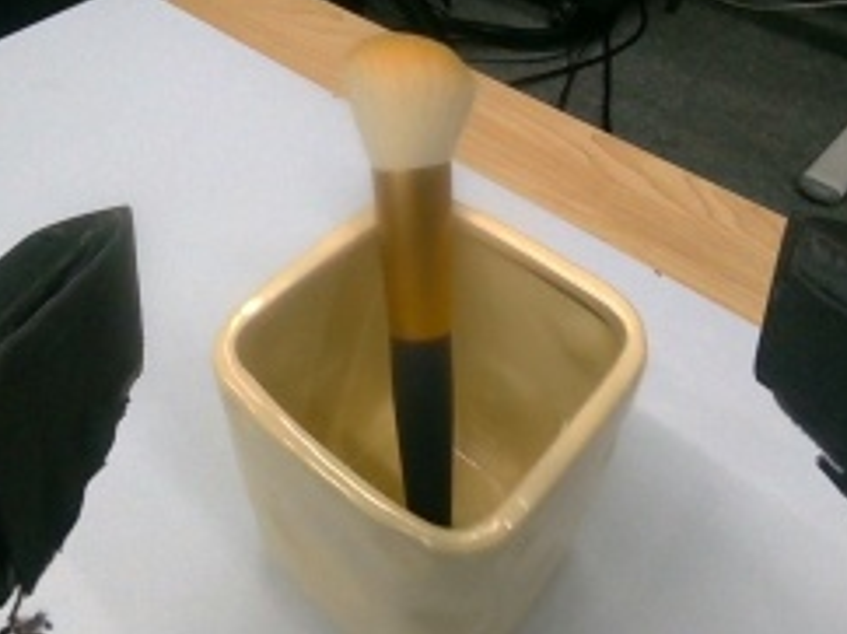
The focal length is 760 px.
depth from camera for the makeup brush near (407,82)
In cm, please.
Roughly 18.0 centimeters.
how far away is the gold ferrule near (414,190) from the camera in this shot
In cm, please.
Roughly 19.0 centimeters.
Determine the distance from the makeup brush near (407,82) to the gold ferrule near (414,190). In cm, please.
Roughly 2.7 centimeters.
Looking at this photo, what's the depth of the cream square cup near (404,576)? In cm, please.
Roughly 15.4 centimeters.
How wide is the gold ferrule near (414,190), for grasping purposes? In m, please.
Roughly 0.017 meters.
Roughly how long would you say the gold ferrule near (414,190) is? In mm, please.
Roughly 45 millimeters.
